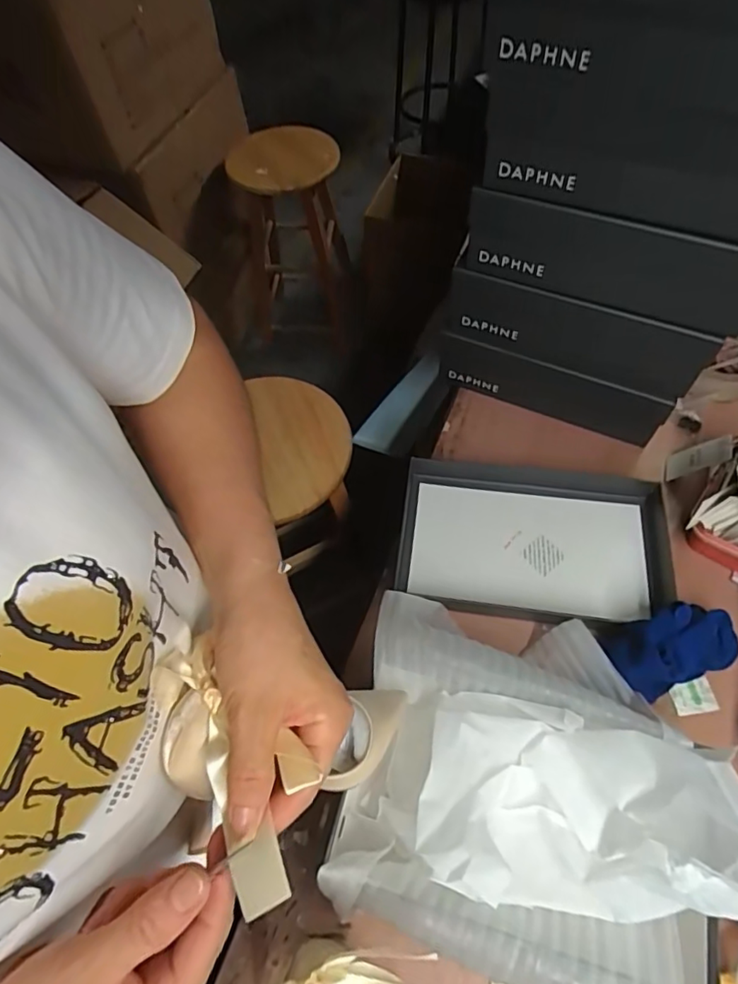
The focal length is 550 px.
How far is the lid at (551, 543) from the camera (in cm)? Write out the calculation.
Edge pixels: (401, 529), (671, 558)
Real span ≈ 32.8 cm
Span in the image = sqrt((671 - 401)^2 + (558 - 529)^2) = 272 px
Distance = focal length * real span / span in the image = 550 * 32.8 / 272 = 66.3 cm
